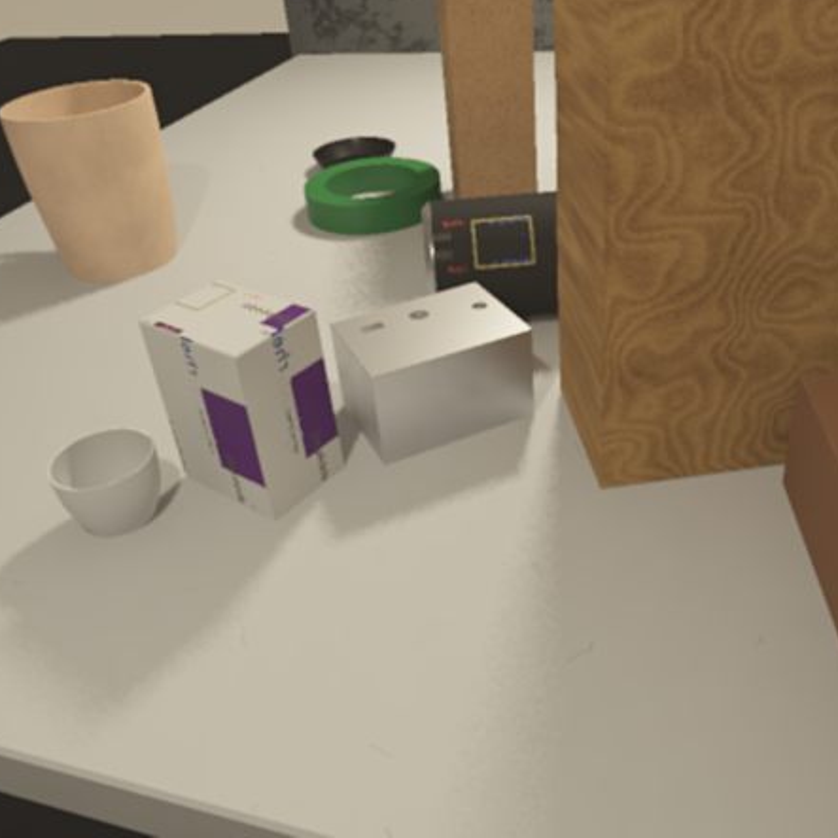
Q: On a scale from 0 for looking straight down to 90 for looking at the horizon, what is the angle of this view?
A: 56 degrees.
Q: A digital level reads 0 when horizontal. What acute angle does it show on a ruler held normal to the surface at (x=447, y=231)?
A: 53 degrees.
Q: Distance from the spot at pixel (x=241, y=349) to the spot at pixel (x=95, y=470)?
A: 11.7cm.
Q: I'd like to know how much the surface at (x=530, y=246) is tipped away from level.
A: 58 degrees.
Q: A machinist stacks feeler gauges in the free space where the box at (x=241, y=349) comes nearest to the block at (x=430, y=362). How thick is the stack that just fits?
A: 1.8cm.
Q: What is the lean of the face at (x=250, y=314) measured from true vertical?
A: 90 degrees.
